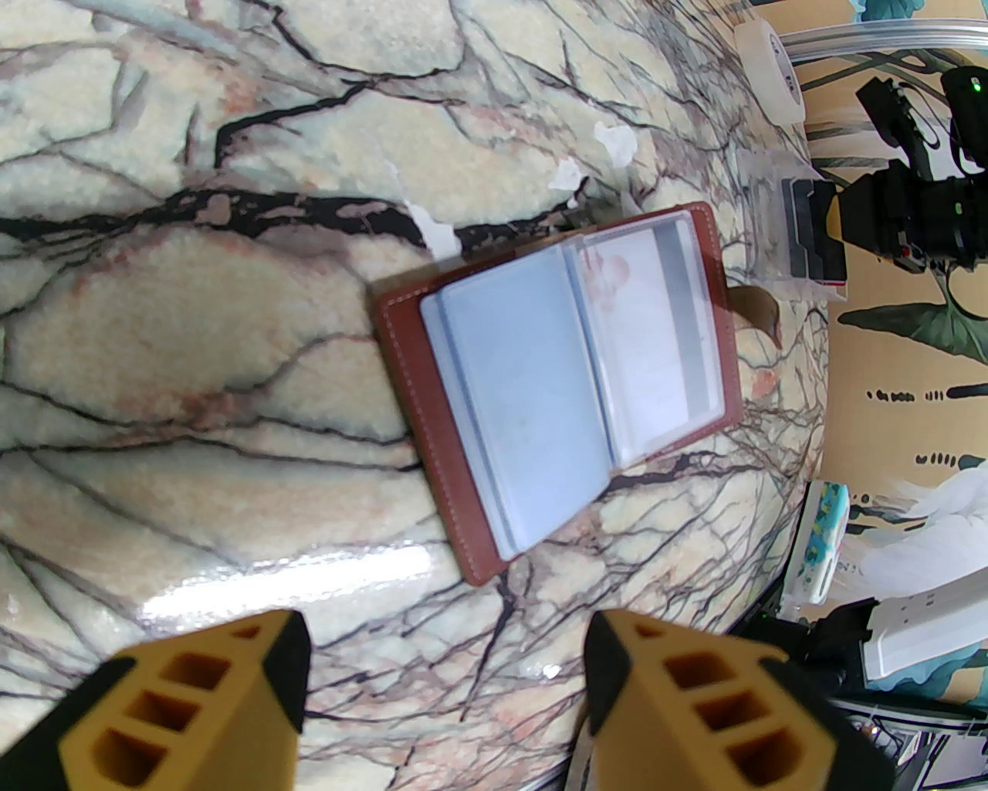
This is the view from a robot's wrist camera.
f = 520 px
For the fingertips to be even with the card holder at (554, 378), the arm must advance nine centimetres.
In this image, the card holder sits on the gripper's right.
